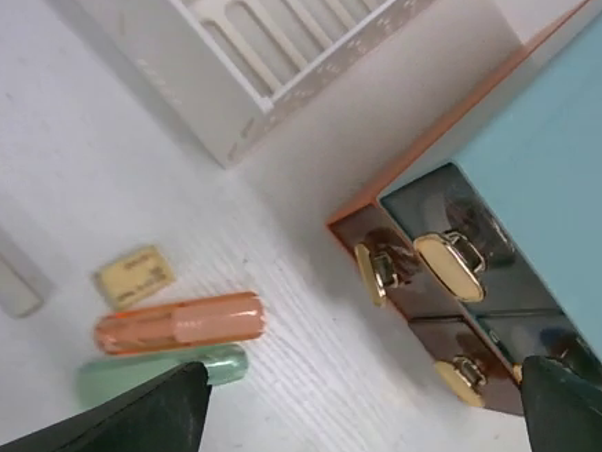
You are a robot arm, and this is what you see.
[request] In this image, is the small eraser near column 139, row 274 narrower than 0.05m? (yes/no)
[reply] yes
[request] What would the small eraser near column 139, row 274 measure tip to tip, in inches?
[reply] 1.3in.
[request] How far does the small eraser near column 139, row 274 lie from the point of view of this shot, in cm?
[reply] That's 27.9cm.
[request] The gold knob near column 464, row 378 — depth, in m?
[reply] Looks like 0.319m.
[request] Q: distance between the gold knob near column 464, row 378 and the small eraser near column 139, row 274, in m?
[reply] About 0.187m apart.
